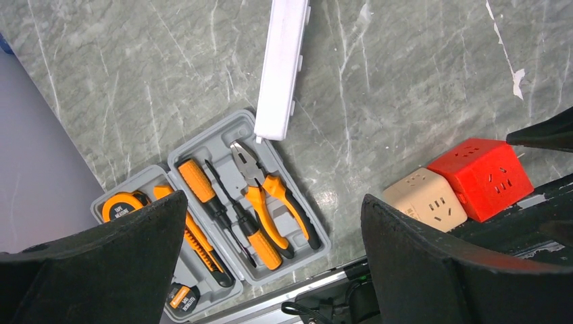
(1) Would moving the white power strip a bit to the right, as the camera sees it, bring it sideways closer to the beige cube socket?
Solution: Yes
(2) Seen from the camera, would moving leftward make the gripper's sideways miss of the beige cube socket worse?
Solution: Yes
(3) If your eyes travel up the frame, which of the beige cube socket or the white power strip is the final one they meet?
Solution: The white power strip
